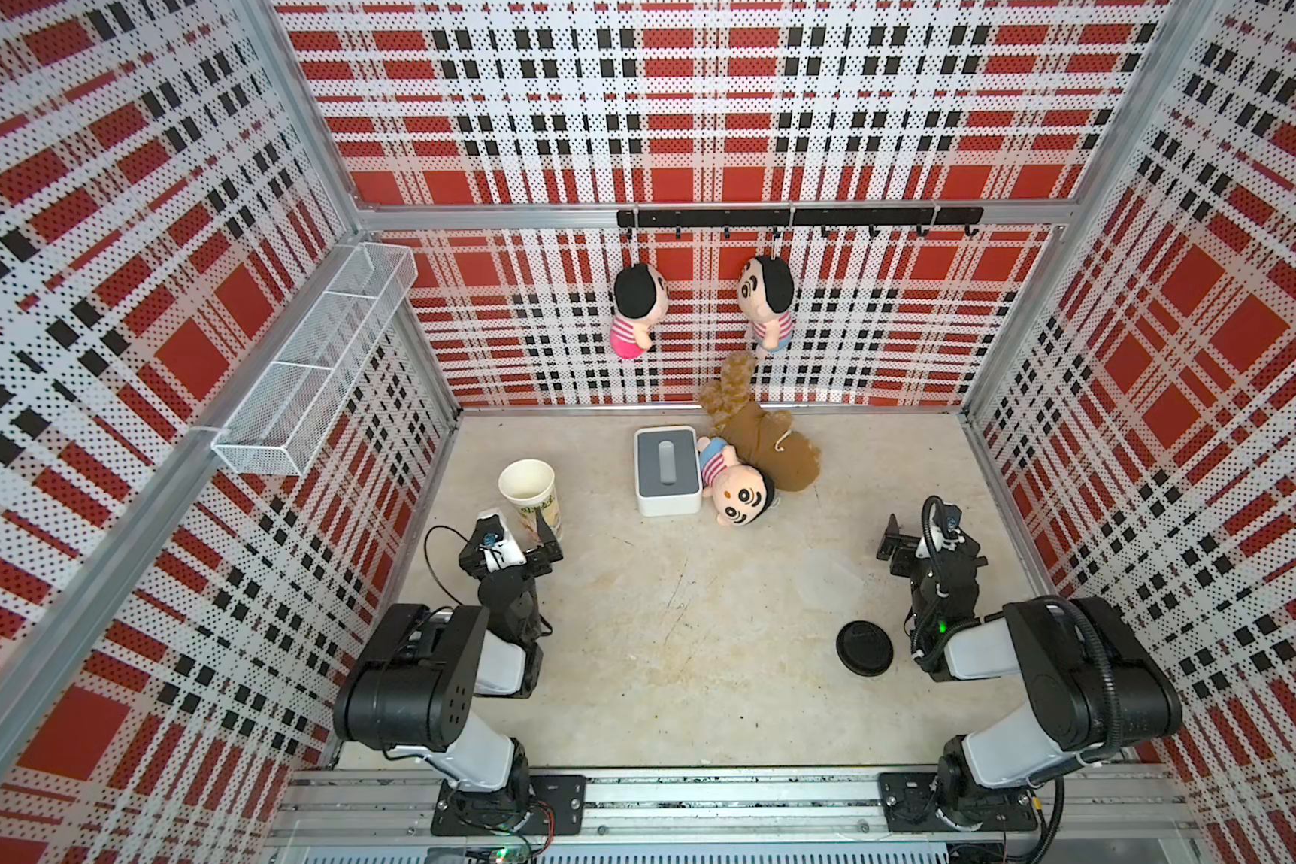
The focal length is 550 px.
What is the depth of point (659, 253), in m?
0.994
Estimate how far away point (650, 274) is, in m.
0.952
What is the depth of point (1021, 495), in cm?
111.2
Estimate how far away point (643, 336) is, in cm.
100.1
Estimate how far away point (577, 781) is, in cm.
76.6
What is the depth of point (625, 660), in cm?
88.2
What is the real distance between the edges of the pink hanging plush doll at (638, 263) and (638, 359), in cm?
16.7
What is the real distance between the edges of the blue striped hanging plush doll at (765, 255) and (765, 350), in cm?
16.1
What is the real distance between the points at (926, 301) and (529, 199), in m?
0.756
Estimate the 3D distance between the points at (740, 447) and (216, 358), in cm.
77.7
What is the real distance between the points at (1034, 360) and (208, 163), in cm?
131.7
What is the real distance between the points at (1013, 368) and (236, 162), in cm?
133.0
